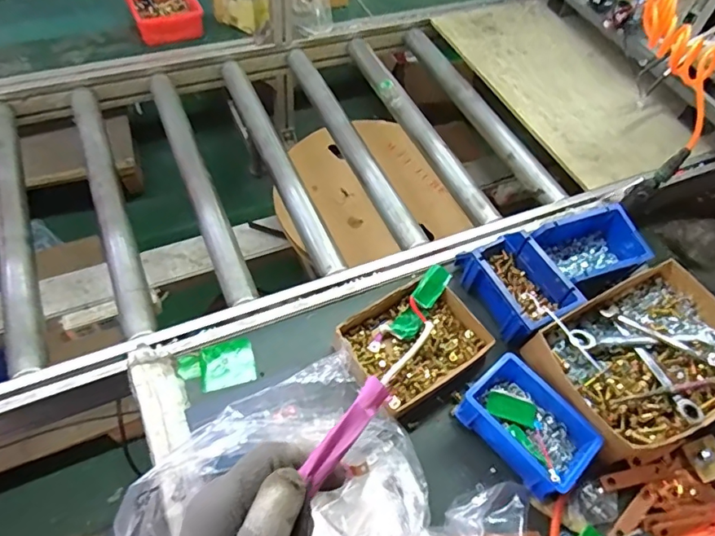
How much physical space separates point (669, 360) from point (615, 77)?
0.762 metres

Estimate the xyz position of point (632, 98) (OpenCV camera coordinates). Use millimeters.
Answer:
(603, -373, 1121)

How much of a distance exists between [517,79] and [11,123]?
1032 mm

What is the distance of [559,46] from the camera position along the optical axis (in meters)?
1.209

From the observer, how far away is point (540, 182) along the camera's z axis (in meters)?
0.979

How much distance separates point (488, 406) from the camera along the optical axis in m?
0.634

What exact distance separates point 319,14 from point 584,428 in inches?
40.57

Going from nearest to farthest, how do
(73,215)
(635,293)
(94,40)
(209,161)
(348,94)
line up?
(635,293), (94,40), (73,215), (209,161), (348,94)

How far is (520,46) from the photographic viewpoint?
1200 mm

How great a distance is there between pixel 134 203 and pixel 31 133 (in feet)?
1.275

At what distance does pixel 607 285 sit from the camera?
71.7cm

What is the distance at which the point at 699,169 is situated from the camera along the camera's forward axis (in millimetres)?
1026

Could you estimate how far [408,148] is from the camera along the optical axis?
3.903 feet

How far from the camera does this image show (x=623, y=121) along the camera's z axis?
3.544 ft

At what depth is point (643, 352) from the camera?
0.680m

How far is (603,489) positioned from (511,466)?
0.371 ft

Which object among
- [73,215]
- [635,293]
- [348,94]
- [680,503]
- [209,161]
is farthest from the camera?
[348,94]

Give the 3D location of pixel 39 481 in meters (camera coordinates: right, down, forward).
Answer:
(-0.766, 0.514, 1.230)

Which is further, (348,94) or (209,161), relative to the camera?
(348,94)

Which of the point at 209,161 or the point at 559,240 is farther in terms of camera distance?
the point at 209,161

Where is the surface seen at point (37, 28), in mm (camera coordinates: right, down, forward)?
(-681, -510, 1088)

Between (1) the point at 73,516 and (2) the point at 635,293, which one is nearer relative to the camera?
(2) the point at 635,293

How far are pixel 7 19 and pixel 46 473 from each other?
1034 mm
